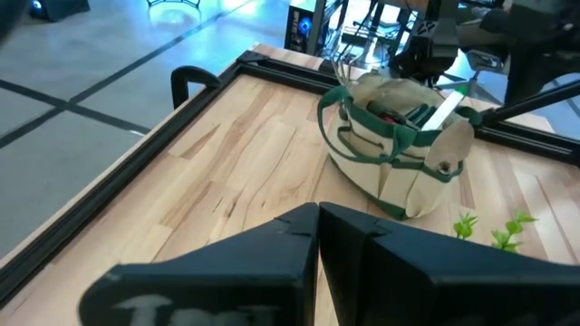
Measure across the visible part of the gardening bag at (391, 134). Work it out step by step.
Real size ≈ 16.3 cm
Endpoints: (364, 191), (416, 83)
Size in the image = √((416 - 364)² + (191 - 83)²) = 120 px
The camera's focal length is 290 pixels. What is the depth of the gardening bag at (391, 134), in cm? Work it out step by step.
Distance from the camera = focal length · real size / size in the image = 290 · 16.3 / 120 = 39.4 cm
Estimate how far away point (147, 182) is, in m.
0.407
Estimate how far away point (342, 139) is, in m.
0.413
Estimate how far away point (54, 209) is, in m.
1.299
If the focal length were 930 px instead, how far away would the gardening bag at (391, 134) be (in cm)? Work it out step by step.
Distance from the camera = focal length · real size / size in the image = 930 · 16.3 / 120 = 126.3 cm
